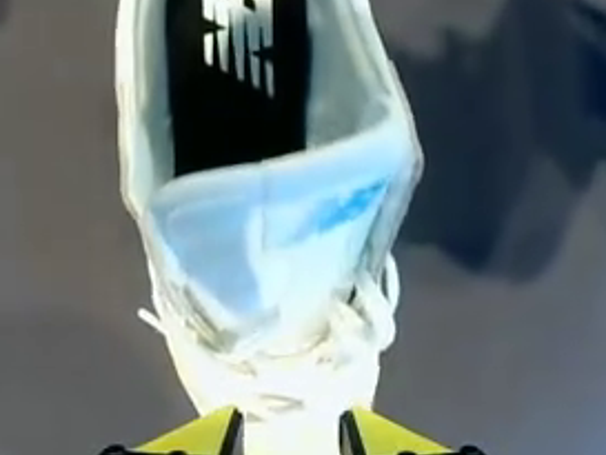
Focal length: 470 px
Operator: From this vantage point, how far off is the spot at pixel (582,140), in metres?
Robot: Around 0.250 metres.
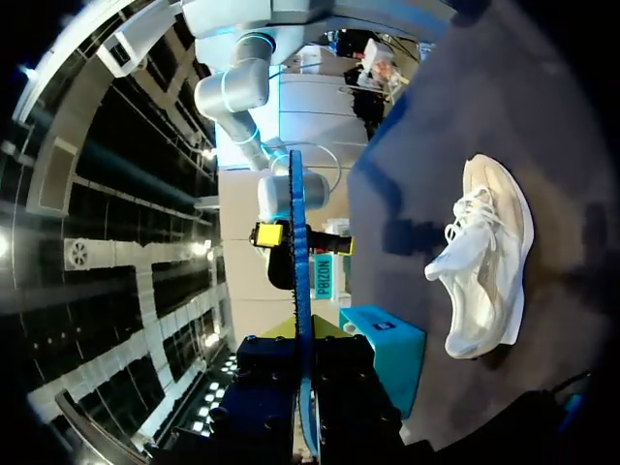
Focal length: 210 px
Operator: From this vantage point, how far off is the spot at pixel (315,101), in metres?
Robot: Around 2.231 metres.
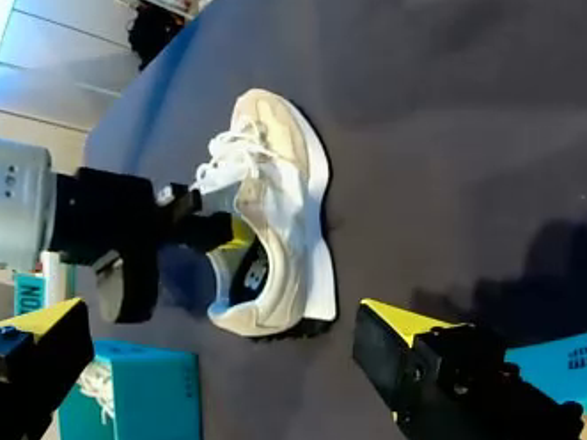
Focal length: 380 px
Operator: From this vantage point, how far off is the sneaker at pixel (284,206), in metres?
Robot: Around 0.361 metres.
